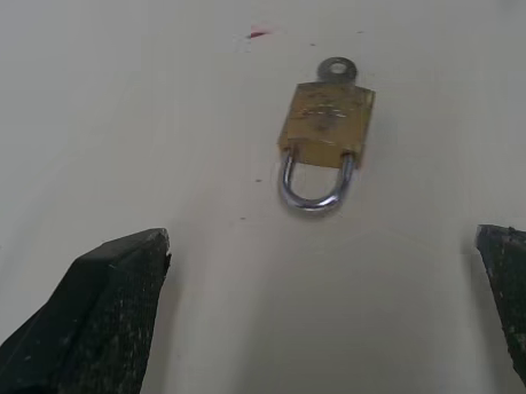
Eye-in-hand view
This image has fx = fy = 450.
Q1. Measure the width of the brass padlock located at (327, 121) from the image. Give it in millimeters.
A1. Approx. 23 mm

